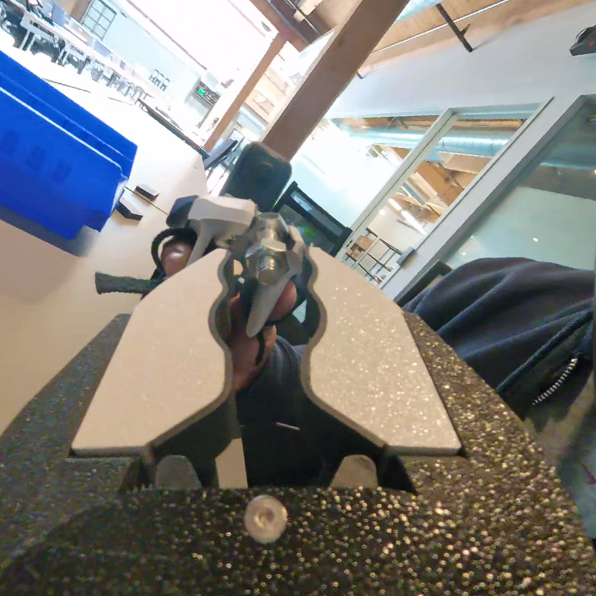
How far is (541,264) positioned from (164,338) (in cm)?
38.2

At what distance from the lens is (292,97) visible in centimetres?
171.1

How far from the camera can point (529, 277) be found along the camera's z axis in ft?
1.097

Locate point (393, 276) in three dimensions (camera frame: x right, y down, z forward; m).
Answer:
(0.668, -0.172, 2.548)

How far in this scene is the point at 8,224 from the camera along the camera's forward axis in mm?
308

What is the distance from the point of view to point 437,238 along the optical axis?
7.933 ft

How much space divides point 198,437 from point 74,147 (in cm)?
35.7

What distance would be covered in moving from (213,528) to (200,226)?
15.1cm

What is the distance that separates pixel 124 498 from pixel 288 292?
17.2 centimetres

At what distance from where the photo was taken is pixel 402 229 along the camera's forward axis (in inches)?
147.58

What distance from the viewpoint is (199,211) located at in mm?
177

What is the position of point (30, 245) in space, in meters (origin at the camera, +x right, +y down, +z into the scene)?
(-0.255, -0.052, 0.309)

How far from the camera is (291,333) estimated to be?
1.562 meters

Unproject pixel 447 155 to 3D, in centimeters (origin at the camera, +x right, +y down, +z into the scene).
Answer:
(152.1, -148.6, 366.7)

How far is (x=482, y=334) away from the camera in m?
0.326

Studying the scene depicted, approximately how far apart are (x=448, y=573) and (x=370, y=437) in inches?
0.86

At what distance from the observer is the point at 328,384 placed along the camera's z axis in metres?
0.075
